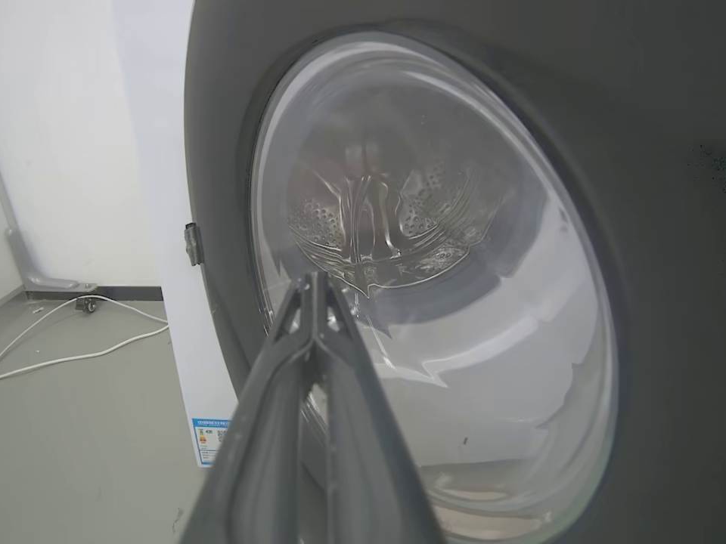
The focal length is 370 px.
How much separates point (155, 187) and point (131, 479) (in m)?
0.53

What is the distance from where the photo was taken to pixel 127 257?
41.21 inches

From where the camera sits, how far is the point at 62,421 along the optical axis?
0.70m

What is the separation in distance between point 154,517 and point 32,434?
1.160 feet

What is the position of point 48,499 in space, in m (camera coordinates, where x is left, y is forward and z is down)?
(0.529, 0.562, 0.387)

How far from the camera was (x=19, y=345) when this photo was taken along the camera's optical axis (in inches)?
34.98

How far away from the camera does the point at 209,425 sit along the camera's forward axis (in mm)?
564

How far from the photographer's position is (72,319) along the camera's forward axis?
3.314ft

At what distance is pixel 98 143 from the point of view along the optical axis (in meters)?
0.89

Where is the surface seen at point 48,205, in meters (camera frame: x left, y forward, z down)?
(0.896, 0.949, -0.188)

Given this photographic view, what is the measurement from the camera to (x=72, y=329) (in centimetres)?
96.6

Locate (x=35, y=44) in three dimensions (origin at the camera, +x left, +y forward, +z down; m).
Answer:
(0.780, 0.763, -0.545)

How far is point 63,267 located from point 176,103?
100.8cm

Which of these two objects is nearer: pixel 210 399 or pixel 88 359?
pixel 210 399

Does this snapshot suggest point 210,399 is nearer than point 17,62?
Yes

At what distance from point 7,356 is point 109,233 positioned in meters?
0.41

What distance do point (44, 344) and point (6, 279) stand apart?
0.835ft

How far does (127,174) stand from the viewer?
926 mm

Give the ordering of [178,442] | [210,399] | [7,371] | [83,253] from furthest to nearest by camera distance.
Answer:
[83,253], [7,371], [178,442], [210,399]

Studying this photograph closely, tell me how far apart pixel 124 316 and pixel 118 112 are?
0.58m

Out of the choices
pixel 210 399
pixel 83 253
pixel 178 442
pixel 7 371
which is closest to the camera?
pixel 210 399

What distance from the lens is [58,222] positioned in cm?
97.2
